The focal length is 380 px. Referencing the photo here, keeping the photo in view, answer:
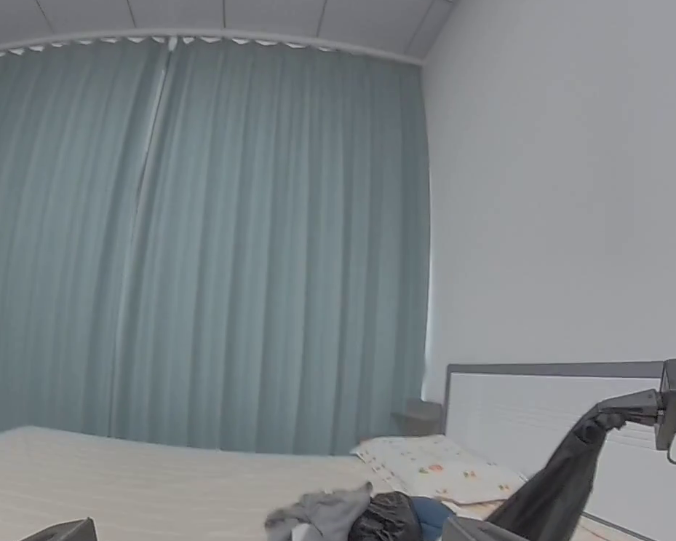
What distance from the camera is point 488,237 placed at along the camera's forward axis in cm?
168.5

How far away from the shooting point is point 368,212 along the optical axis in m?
2.228

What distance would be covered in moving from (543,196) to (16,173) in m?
2.704

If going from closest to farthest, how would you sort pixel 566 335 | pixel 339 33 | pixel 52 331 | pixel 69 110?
pixel 566 335, pixel 52 331, pixel 69 110, pixel 339 33

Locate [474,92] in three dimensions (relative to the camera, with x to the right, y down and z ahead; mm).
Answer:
(719, -927, 1906)

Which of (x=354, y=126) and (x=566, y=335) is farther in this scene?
(x=354, y=126)

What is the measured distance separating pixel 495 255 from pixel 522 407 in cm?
64.9

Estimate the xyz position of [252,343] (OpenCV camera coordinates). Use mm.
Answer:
(-435, 370, 1883)

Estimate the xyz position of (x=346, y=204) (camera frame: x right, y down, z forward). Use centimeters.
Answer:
(5.0, -38.1, 220.3)

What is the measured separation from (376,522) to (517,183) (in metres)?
1.371

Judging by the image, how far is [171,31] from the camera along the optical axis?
2212mm

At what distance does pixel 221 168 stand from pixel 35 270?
120.5 centimetres

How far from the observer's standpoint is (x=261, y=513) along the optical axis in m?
0.808

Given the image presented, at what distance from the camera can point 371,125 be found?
2.382 m

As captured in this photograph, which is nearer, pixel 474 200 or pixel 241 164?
pixel 474 200

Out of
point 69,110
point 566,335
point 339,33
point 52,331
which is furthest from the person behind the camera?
point 339,33

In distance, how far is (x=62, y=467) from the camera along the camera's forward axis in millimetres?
853

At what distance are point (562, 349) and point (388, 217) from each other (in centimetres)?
130.9

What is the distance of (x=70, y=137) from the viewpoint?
6.248 ft

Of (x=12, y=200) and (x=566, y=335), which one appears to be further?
(x=12, y=200)

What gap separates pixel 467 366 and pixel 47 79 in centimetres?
303.7

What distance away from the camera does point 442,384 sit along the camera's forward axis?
6.097 ft

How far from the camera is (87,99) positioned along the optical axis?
6.536ft
